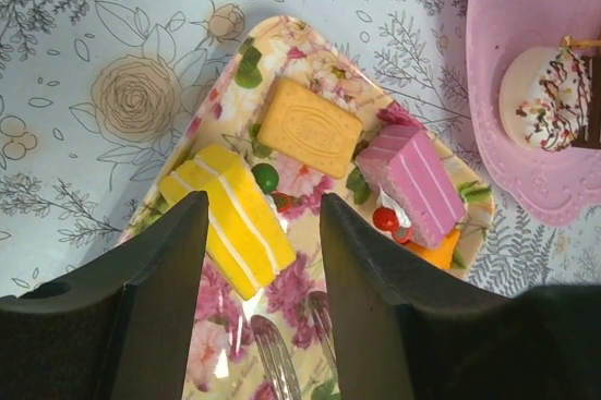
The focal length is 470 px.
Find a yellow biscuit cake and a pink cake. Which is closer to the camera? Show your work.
Yellow biscuit cake: pixel (248, 246), depth ≈ 20.5 cm
Pink cake: pixel (399, 165), depth ≈ 24.6 cm
Comparison: 20.5 < 24.6
Closer: yellow biscuit cake
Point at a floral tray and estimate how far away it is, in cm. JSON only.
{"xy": [284, 50], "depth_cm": 23.7}
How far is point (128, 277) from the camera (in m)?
0.081
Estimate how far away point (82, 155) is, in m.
0.202
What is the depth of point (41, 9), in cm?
18.8
